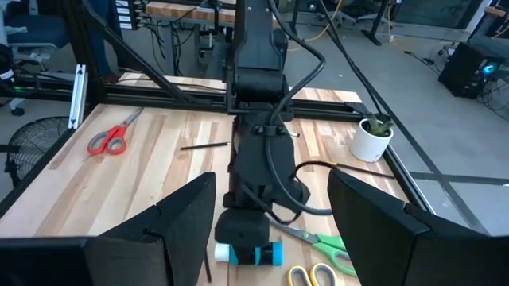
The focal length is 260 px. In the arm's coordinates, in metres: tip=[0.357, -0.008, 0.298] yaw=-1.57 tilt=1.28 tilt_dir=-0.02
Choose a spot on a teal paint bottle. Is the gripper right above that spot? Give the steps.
Teal paint bottle: at (256, 254)
Where the gripper would land: below the image
Gap right in the image ≈ 0.008 m
Gap up in the image ≈ 0.121 m
Image right, in the arm's axes = (cos(yaw), sin(yaw)) = (cos(-1.57), sin(-1.57)) = (0.001, -1.000)
Image up, in the arm's axes = (-sin(yaw), cos(yaw)) = (1.000, 0.001)
Move = gap right · image right + gap up · image up = 0.008 · (0.001, -1.000) + 0.121 · (1.000, 0.001) = (0.121, -0.008) m
Goal = tip + move = (0.357, -0.008) + (0.121, -0.008) = (0.478, -0.016) m
Distance to move = √(0.121² + (-0.008)²) = 0.121 m
Lined up (within 0.02 m)? 0.121 ≥ 0.02, so no
